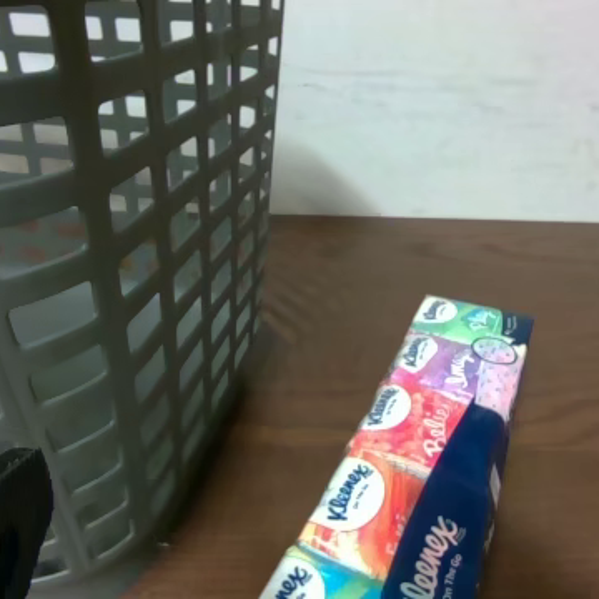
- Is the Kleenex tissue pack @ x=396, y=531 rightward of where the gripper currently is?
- yep
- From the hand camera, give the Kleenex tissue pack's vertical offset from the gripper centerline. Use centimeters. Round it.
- down: 10cm
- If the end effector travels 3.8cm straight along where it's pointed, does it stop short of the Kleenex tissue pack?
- yep
